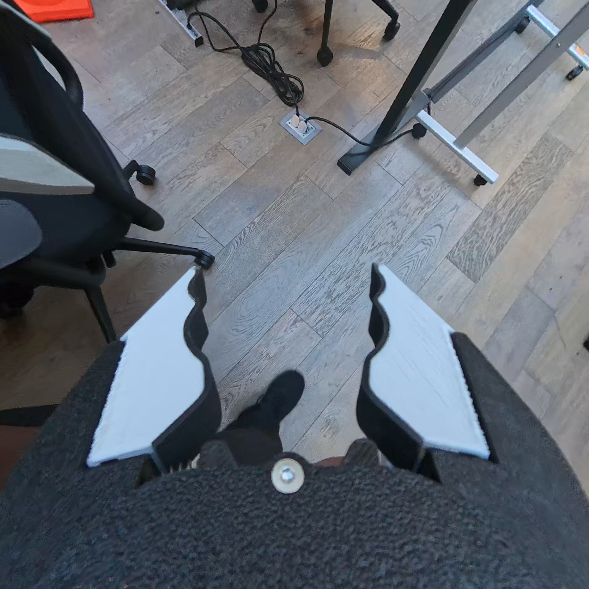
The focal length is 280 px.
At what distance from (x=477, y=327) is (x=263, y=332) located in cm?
84.5

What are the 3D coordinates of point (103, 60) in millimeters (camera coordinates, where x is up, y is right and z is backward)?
(949, -778, -1141)

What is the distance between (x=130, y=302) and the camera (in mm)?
974

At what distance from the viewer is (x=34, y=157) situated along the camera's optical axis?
0.380ft

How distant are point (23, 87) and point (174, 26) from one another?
135.8 centimetres

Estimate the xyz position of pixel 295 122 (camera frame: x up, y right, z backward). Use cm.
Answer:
(72.6, 0.1, -120.7)

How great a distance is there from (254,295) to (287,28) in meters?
1.259

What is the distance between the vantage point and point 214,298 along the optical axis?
1018mm

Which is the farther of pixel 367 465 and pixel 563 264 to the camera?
pixel 563 264

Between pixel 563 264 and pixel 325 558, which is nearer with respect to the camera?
pixel 325 558

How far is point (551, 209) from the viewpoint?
4.276ft

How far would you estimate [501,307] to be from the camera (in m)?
1.170

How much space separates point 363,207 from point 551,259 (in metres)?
0.861

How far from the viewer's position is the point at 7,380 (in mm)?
873

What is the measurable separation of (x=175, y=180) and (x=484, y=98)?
1492 mm

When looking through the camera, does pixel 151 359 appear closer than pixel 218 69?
Yes

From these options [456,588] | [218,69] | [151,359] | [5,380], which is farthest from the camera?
[218,69]

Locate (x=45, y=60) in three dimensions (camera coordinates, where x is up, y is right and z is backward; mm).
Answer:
(915, -980, -1098)

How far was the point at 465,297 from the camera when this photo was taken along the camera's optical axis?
1159mm

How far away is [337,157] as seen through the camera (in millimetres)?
1204

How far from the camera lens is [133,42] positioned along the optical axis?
117.6cm

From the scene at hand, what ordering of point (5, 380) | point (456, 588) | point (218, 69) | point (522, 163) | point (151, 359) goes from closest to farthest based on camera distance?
point (456, 588)
point (151, 359)
point (5, 380)
point (218, 69)
point (522, 163)

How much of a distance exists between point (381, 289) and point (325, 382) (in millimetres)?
958
